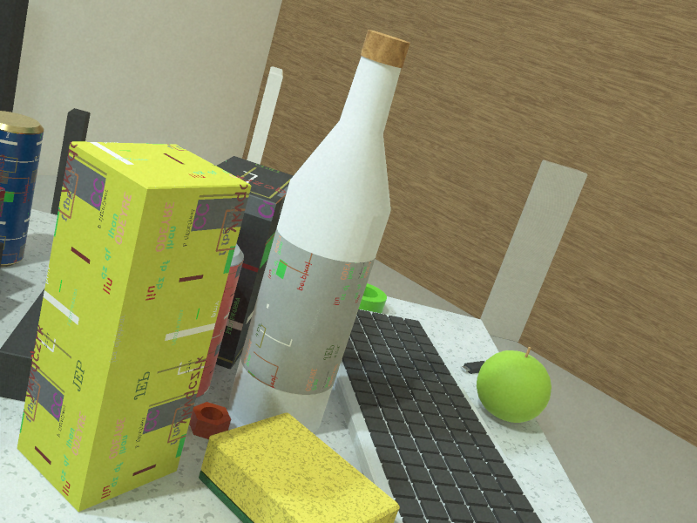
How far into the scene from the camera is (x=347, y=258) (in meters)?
0.527

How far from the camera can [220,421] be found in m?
0.547

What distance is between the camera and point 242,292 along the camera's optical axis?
0.622m

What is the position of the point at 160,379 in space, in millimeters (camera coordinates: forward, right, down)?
(449, -111, 70)

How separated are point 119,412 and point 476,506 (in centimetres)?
26.0

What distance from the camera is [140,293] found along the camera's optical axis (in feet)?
1.328

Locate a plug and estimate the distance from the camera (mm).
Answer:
(472,367), 779 mm

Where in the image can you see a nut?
(209, 420)

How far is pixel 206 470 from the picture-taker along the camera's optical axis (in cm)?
49.6

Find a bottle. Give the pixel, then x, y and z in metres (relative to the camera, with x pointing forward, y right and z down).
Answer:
(321,254), at (0.523, -0.018, -0.005)

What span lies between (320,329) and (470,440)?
17.3 centimetres

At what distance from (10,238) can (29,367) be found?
0.213 meters

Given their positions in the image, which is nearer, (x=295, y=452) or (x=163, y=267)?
(x=163, y=267)

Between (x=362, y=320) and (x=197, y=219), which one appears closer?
(x=197, y=219)

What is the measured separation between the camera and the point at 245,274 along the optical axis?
617 mm

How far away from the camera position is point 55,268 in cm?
43.2

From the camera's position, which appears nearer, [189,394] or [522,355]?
[189,394]

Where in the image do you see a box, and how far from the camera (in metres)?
[127,315], 0.404 metres

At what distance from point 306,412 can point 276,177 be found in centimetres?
21.4

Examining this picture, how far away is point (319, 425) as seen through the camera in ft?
1.975

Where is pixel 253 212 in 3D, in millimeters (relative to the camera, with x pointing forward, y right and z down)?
(600, -76, -39)
